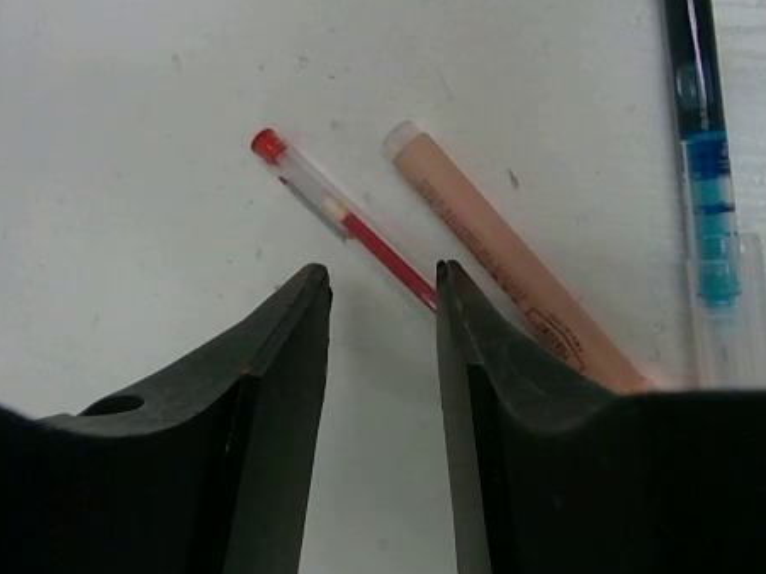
**If objects are stored in an array ordered by image column, with index 0 at the left, which gets the last index: the tan pen @ (547,304) or the red pen @ (294,172)?**
the tan pen

**If this image were mirrored top-to-bottom, would the tan pen @ (547,304) then be to the right or left of the red pen @ (294,172)?**
right

